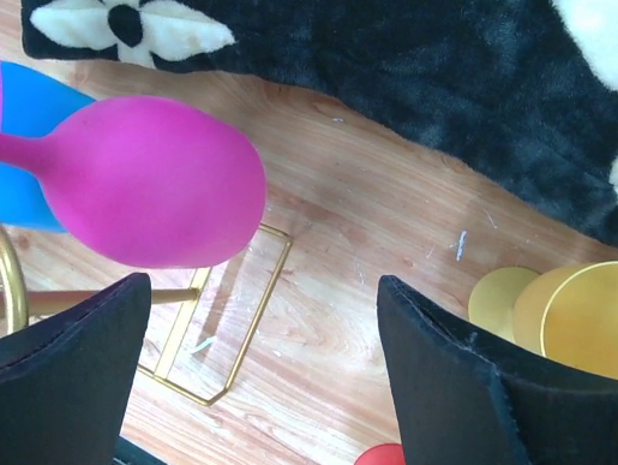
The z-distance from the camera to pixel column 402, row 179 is 423 mm.
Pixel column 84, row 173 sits 173 mm from the camera.
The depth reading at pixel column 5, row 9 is 469 mm.
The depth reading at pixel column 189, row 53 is 324 mm.
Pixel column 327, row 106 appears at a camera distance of 433 mm.
